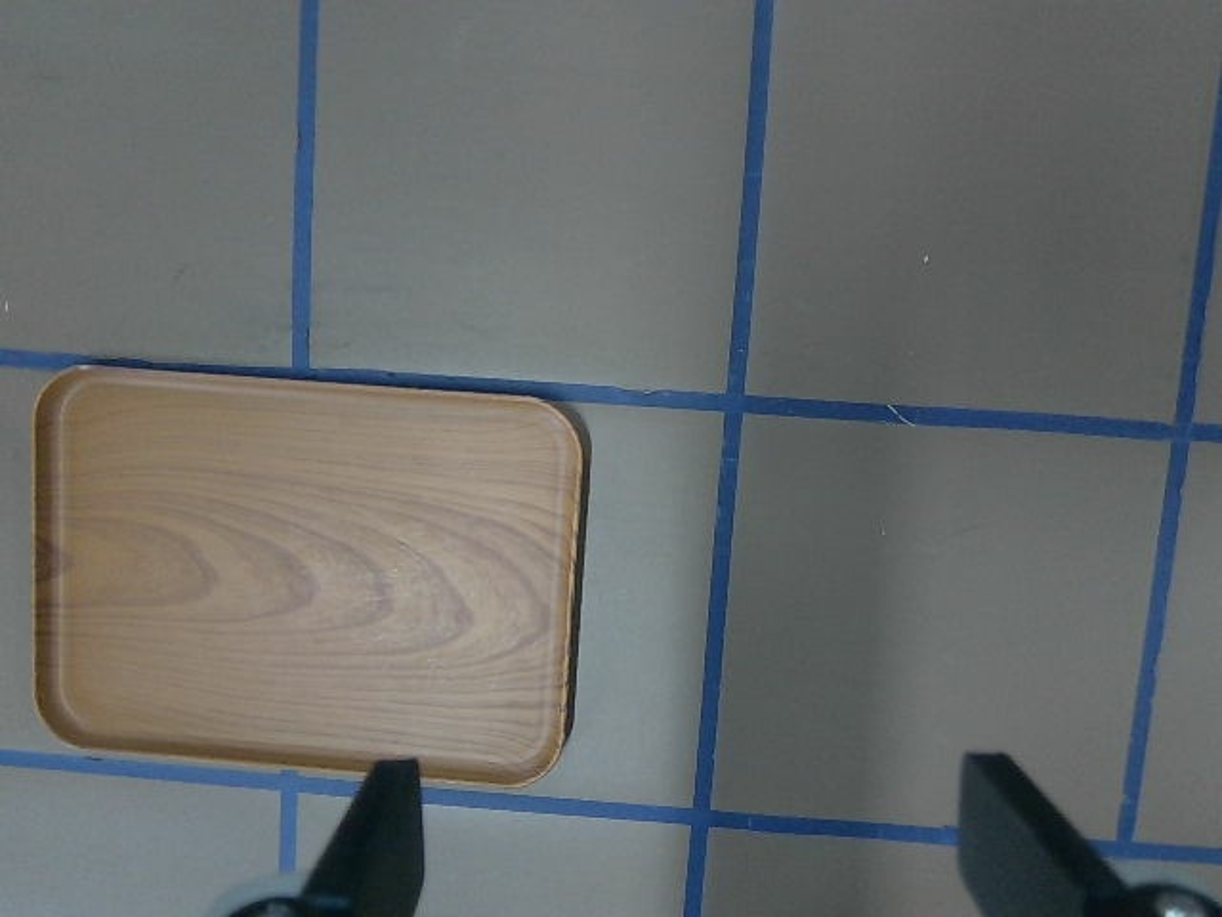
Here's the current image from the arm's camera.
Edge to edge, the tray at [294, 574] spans 31 centimetres.
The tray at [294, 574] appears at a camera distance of 51 centimetres.
